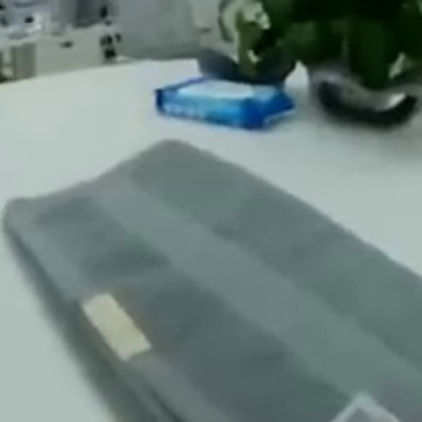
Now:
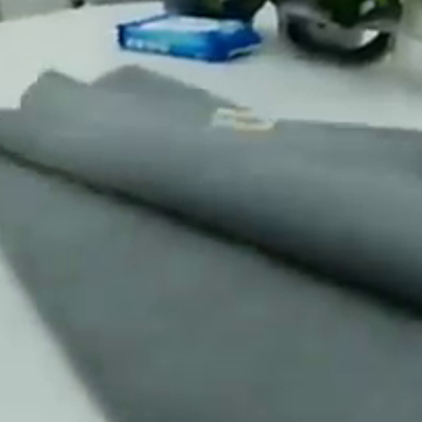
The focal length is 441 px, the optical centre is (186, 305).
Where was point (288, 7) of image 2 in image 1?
[320, 73]
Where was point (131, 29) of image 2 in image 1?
[168, 94]
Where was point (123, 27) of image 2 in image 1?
[160, 92]
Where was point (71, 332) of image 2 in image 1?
[127, 414]
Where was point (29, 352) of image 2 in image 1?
out of view
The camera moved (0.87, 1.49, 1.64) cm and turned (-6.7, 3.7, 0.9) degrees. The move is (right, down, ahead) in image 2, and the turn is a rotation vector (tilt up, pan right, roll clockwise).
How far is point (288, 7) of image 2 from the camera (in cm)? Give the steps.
In image 1: (320, 73)
Lens distortion: too large to triangulate
Depth by eye ≈ 45.8 cm
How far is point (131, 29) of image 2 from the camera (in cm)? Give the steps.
In image 1: (168, 94)
Lens distortion: too large to triangulate
Depth by eye ≈ 48.8 cm
